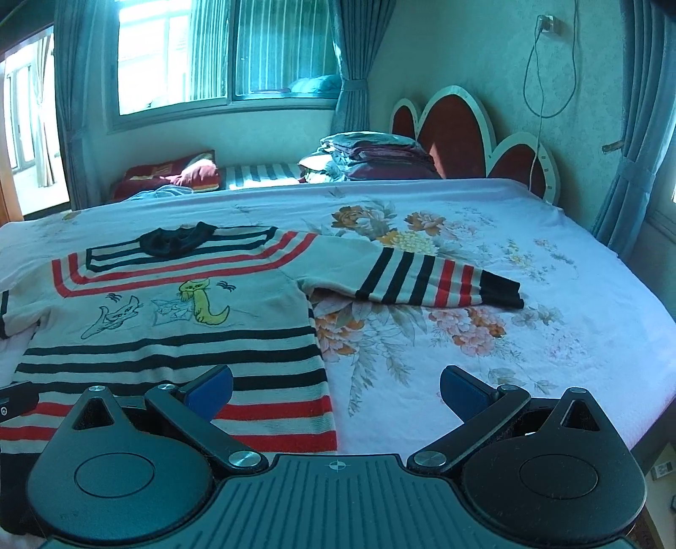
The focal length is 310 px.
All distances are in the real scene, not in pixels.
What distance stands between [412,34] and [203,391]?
2427mm

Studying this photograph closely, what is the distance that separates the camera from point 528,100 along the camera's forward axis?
0.964 m

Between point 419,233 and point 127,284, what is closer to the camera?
point 127,284

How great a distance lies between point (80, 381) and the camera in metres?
0.276

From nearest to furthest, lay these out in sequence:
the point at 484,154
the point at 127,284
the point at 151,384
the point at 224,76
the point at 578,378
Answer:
the point at 151,384 < the point at 578,378 < the point at 127,284 < the point at 484,154 < the point at 224,76

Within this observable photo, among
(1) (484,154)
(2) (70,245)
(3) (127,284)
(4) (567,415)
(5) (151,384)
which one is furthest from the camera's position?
(1) (484,154)

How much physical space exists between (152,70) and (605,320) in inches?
102.25

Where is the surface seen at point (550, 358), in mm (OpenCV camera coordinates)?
(302, 94, 367)

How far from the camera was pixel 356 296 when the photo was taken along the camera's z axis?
446 mm

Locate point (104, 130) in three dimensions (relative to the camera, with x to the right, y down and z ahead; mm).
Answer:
(-1574, -1086, 1474)

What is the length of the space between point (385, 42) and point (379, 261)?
6.659ft

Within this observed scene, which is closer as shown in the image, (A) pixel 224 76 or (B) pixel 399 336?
(B) pixel 399 336

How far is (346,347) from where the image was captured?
1.232 ft

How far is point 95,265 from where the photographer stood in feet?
1.513

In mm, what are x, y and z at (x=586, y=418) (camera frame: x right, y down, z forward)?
(71, 36, 64)

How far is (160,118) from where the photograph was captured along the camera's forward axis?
1612mm

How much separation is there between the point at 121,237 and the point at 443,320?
646mm

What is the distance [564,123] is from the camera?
85.5 centimetres

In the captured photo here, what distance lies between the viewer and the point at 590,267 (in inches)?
22.46

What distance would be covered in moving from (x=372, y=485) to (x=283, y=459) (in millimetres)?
19

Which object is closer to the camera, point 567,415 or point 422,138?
point 567,415

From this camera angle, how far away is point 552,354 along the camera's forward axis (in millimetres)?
372

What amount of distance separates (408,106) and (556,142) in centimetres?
115.8
